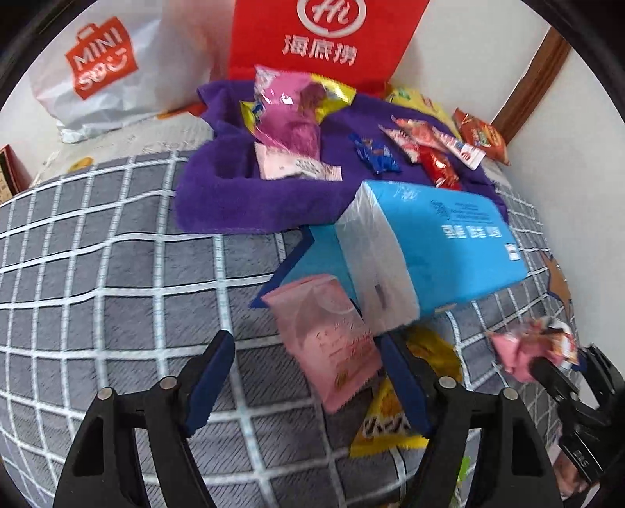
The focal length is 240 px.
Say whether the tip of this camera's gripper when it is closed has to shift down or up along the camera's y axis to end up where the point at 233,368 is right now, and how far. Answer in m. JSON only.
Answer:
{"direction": "down", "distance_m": 0.019}

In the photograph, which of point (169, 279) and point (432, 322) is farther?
point (432, 322)

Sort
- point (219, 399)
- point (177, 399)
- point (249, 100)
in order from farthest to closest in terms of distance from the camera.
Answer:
point (249, 100) → point (219, 399) → point (177, 399)

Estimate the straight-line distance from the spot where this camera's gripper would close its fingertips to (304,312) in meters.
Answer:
0.014

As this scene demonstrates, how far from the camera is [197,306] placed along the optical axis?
0.133 m

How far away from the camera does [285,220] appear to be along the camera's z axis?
158 mm

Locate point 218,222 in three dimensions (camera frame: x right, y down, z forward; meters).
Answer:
(-0.059, -0.032, 0.149)

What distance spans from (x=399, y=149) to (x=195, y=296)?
26.5 centimetres

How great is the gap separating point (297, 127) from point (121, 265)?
17.2 centimetres

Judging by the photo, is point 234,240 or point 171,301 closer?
point 171,301

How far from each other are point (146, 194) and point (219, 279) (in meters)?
0.097

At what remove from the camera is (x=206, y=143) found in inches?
5.65

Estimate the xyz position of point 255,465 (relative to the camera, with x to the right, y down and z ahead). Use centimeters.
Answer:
(-2.9, 10.6, 9.7)

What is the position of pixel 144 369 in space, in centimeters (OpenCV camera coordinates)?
(-9.4, 5.6, 10.7)

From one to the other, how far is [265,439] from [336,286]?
0.098 metres

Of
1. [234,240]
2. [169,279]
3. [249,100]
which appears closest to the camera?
[169,279]

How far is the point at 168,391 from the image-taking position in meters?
0.064

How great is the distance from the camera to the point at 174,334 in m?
0.121

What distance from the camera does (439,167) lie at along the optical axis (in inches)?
8.94

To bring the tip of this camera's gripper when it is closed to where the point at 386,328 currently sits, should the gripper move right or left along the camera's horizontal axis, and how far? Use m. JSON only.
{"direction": "right", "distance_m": 0.046}

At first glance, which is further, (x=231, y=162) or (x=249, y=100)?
(x=249, y=100)

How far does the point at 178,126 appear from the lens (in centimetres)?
20.7

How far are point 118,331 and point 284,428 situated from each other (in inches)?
4.46

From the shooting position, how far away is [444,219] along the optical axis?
13.1cm

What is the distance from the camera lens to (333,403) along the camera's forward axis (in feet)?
0.356

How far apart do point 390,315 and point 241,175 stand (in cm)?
13.7

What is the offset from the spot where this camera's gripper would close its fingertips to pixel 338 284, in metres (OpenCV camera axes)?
(0.018, -0.027, 0.013)
